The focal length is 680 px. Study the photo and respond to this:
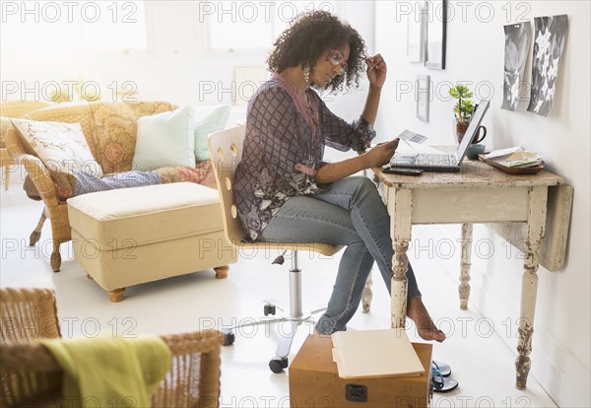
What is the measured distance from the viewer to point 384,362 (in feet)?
5.68

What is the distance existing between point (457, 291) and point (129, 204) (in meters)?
1.65

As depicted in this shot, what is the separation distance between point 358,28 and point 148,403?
5703mm

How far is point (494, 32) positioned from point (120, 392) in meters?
2.28

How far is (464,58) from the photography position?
3205 millimetres

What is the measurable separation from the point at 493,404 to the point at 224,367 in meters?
0.98

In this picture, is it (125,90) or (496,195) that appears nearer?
(496,195)

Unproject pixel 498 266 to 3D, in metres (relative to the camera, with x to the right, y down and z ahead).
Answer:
(0.85, 0.26, 2.84)

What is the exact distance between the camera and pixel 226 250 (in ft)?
11.5

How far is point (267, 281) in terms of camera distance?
3521 millimetres

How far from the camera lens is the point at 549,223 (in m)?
2.23

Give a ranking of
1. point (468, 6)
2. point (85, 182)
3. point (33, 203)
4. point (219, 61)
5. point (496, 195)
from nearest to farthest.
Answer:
point (496, 195)
point (468, 6)
point (85, 182)
point (33, 203)
point (219, 61)

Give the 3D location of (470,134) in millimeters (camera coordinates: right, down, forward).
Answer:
(609, -242, 2369)

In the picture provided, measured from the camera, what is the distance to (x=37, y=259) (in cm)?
395

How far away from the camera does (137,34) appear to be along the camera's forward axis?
6457 millimetres

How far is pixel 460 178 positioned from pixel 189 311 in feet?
4.99

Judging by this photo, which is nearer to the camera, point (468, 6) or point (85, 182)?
point (468, 6)

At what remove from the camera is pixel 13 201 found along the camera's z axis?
18.4 ft

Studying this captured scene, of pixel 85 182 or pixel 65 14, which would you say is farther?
pixel 65 14

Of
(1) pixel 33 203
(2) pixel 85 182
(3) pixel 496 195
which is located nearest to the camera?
(3) pixel 496 195

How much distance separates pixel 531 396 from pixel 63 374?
1.77 metres

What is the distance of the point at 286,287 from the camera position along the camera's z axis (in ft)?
11.3

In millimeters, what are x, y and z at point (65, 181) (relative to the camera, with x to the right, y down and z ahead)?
(-1235, -119, 3654)
